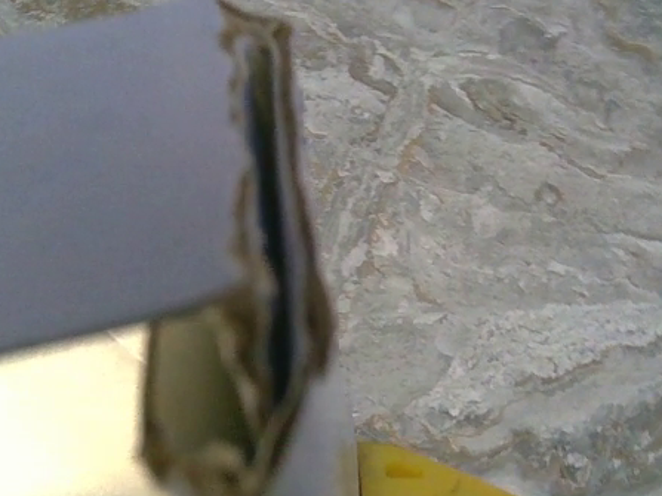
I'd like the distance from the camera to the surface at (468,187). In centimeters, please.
about 27.7cm
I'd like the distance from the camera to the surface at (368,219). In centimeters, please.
about 26.7cm
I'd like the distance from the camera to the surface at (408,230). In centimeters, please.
about 27.0cm
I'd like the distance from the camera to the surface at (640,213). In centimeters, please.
about 29.4cm
